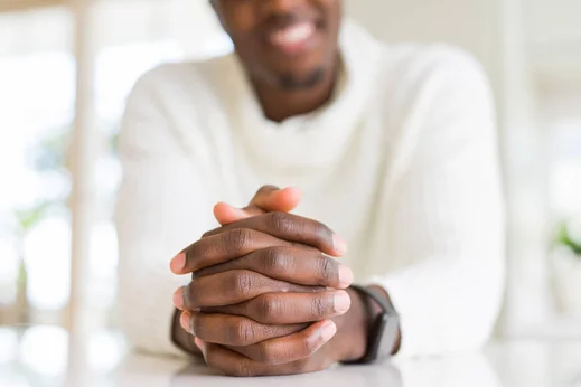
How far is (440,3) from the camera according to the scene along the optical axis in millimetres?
1631

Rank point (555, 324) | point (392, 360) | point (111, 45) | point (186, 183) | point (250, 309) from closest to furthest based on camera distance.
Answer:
1. point (250, 309)
2. point (392, 360)
3. point (186, 183)
4. point (555, 324)
5. point (111, 45)

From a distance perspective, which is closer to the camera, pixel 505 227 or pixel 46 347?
pixel 46 347

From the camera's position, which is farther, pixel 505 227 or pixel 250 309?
pixel 505 227

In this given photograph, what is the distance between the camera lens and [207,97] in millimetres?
1173

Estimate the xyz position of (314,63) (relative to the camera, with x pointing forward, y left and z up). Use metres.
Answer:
(1.09, -0.04, 0.20)

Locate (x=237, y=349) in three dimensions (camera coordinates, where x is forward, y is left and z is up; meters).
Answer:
(0.65, 0.05, -0.14)

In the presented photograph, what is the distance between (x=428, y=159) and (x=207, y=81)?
0.41m

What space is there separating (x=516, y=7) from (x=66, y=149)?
2.74 metres

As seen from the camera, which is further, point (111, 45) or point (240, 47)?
point (111, 45)

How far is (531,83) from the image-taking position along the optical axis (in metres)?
1.64

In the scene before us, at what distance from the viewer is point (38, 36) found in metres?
3.91

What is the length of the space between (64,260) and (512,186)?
264 centimetres

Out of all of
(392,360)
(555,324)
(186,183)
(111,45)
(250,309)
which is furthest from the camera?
(111,45)

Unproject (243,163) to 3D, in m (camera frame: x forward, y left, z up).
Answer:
(1.17, 0.08, 0.05)

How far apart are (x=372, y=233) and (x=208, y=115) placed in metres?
0.32

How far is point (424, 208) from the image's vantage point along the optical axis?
97cm

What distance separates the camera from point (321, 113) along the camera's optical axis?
3.71ft

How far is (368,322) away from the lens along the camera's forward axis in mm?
729

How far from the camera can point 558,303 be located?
1.58 meters

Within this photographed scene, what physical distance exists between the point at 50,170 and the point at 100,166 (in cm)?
37

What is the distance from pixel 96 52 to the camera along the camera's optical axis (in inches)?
145

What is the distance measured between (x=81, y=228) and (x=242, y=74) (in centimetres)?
257
